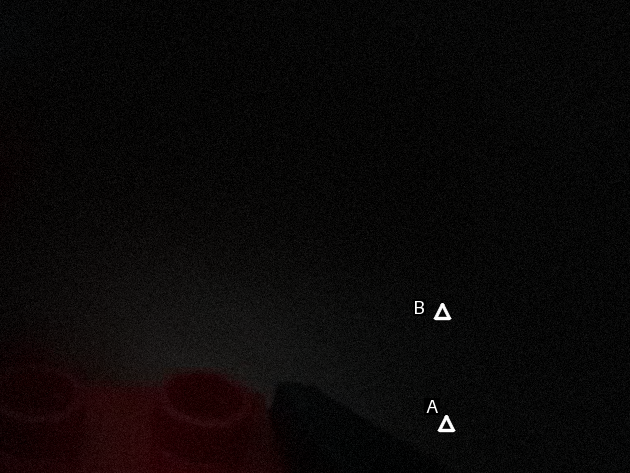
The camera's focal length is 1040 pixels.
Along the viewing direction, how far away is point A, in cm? 18.1 cm from the camera.
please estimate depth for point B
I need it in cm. 17.6 cm or so.
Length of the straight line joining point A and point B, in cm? 1.9 cm
